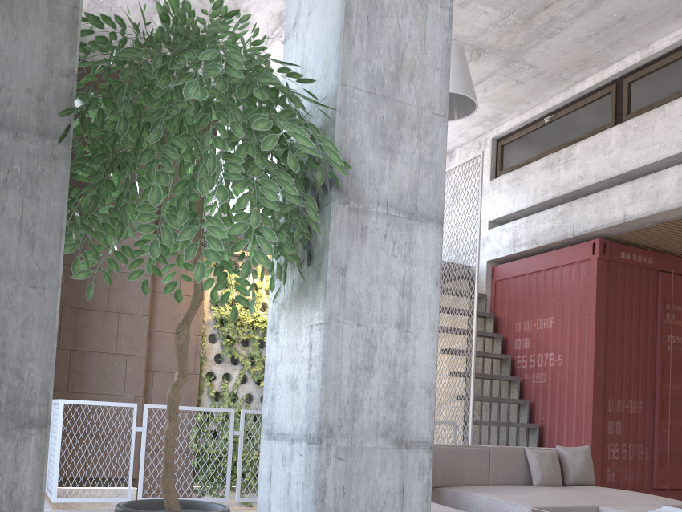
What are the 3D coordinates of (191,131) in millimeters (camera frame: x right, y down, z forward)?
(-489, -400, 2400)

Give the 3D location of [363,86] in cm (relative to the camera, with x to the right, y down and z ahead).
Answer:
(7, -51, 230)

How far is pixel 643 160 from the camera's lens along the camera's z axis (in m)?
7.77

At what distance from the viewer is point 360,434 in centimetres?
207

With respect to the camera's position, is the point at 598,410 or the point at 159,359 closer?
the point at 598,410

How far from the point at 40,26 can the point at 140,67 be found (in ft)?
0.90

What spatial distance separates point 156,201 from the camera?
1.82 m

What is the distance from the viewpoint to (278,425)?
2.30m

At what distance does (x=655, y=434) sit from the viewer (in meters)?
8.24

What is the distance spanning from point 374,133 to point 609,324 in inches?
265

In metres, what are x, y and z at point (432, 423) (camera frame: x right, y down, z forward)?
(0.29, 0.53, 2.19)

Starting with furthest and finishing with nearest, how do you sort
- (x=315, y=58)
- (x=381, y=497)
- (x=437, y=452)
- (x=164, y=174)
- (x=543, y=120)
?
(x=543, y=120), (x=437, y=452), (x=315, y=58), (x=381, y=497), (x=164, y=174)

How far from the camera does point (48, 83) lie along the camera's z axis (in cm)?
186

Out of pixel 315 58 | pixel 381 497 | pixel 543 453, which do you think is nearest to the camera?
pixel 381 497

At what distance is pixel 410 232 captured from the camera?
2281mm

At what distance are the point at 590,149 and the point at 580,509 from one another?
4982mm

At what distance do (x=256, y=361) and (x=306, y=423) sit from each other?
7500 mm

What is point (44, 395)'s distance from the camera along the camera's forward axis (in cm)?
170

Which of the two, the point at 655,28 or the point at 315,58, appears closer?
the point at 315,58

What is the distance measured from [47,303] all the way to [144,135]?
0.88 metres

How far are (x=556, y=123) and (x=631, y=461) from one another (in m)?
4.29

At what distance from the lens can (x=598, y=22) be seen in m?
7.70

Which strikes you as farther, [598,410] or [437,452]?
[598,410]
